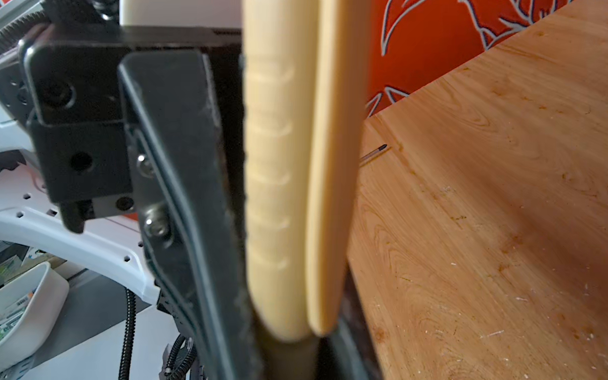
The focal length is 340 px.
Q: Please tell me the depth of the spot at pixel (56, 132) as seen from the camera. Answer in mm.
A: 92 mm
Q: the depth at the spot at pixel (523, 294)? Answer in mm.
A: 351 mm
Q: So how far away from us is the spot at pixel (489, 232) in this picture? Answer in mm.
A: 404 mm
